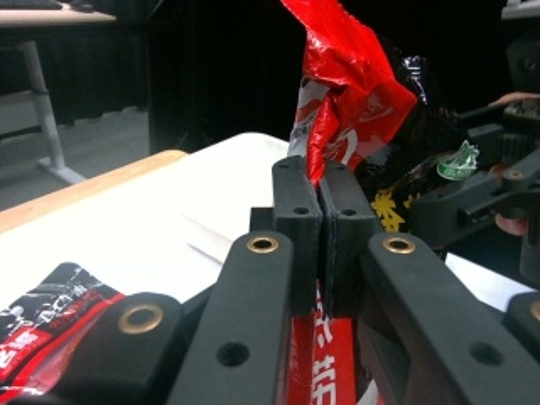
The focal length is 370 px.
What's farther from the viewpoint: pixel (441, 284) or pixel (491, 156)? Pixel (491, 156).
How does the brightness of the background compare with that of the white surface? The background is mostly dark, while the white surface is brightly lit.
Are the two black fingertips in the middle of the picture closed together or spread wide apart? closed together
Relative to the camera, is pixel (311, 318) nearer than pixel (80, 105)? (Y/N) Y.
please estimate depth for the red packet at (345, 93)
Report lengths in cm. 10.3 centimetres.
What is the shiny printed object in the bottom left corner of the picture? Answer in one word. packet
